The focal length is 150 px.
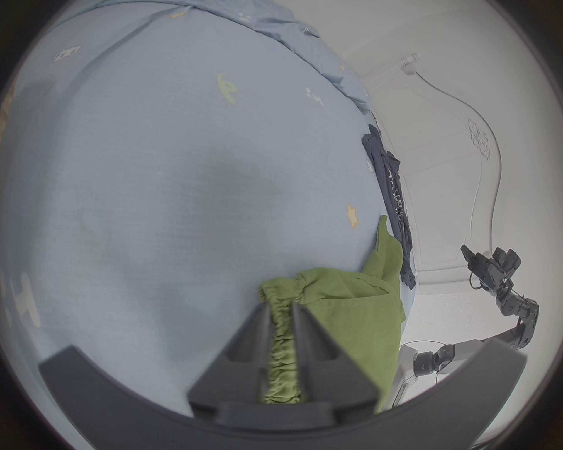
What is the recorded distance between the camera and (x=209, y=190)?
0.093 meters

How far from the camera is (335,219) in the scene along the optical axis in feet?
0.593

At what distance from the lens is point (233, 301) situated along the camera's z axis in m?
0.088

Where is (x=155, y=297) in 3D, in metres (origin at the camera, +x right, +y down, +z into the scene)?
(-0.066, 0.038, 0.061)

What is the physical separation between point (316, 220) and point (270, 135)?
99 mm

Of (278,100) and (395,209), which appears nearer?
(278,100)

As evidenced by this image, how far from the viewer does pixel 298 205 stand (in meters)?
0.143

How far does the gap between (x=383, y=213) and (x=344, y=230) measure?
0.772 ft

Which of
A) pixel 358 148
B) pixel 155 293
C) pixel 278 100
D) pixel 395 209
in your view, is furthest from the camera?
pixel 395 209

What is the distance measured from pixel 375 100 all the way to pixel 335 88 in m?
0.685

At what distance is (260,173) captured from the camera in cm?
12.2

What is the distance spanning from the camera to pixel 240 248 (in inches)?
3.90

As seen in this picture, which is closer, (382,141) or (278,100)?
(278,100)

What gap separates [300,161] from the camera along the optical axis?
16.0 centimetres

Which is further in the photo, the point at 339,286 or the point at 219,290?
the point at 339,286

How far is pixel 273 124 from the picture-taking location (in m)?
0.146

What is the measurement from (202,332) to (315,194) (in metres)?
0.159

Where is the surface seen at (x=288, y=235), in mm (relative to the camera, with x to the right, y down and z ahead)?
(7, 8, 129)

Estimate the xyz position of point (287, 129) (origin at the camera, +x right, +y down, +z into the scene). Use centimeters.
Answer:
(0.7, -11.1, 15.9)

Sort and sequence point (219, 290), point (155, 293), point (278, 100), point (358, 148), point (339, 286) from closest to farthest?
point (155, 293) → point (219, 290) → point (339, 286) → point (278, 100) → point (358, 148)

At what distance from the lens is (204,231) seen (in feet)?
0.283

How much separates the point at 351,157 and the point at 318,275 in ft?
0.865

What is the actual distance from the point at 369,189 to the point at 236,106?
0.302 m
